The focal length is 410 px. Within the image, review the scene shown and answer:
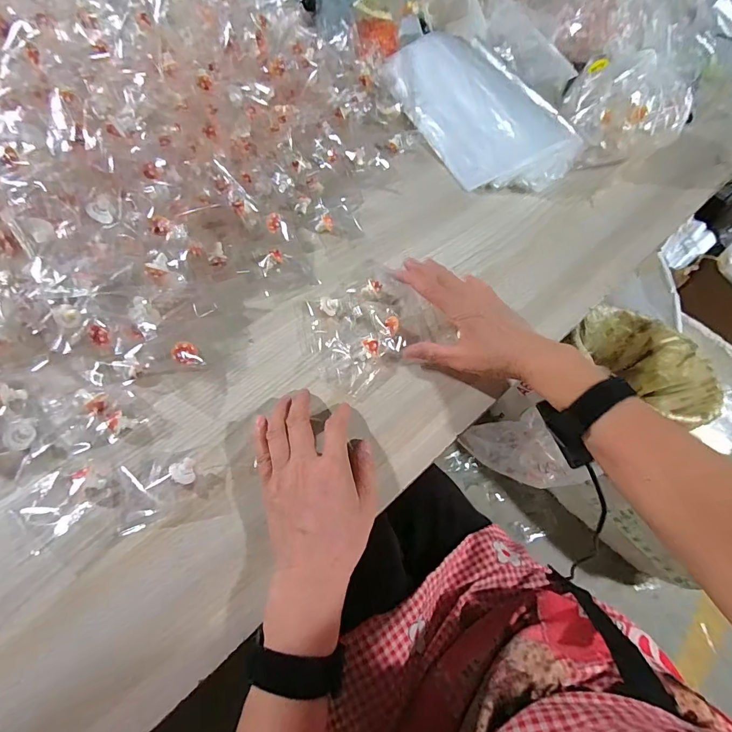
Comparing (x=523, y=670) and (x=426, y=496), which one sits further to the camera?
(x=426, y=496)

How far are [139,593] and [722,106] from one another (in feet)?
3.765

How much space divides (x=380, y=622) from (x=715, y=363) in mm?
1194

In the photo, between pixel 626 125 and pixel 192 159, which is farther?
pixel 626 125

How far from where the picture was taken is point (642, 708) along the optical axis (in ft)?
0.934

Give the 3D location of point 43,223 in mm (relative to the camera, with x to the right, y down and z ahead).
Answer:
(-293, -129, 371)

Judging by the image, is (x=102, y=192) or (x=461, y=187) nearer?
(x=102, y=192)

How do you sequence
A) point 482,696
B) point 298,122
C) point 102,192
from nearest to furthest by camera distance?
point 482,696, point 102,192, point 298,122

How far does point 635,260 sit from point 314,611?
57.0 centimetres

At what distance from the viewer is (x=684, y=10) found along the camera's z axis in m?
0.787

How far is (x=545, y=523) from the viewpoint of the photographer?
1066mm

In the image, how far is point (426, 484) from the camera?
0.544m

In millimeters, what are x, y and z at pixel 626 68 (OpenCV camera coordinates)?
(366, -418, 573)

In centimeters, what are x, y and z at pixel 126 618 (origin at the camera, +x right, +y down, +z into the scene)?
(-17.3, 18.2, 29.5)

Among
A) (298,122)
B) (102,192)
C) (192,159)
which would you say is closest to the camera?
(102,192)

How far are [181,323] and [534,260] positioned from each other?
429 millimetres

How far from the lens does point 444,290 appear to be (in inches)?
15.50

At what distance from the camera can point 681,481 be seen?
0.911 feet

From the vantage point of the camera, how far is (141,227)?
0.412 m

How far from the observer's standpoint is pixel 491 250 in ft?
1.738

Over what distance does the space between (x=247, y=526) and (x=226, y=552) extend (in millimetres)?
24

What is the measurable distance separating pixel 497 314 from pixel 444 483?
269 millimetres

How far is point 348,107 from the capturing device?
0.598 metres
